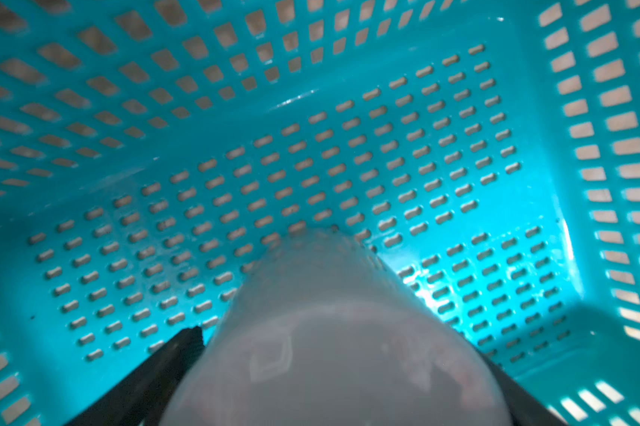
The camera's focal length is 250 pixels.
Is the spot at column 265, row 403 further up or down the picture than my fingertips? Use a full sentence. The spot at column 265, row 403 is further down in the picture.
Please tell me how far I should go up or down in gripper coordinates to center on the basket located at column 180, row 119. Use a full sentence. The TCP, moving up or down in the gripper's frame to center on the basket located at column 180, row 119, needs to go 6.6 cm up.
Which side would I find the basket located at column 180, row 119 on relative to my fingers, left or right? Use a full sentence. From the hand's current position, the basket located at column 180, row 119 is to the left.
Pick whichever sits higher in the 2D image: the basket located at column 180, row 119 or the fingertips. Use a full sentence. In the 2D image, the basket located at column 180, row 119 appears higher than the fingertips.
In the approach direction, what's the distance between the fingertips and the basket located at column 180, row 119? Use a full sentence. Depth-wise, along the approach, the basket located at column 180, row 119 lies in front of the fingers by 5.6 cm.
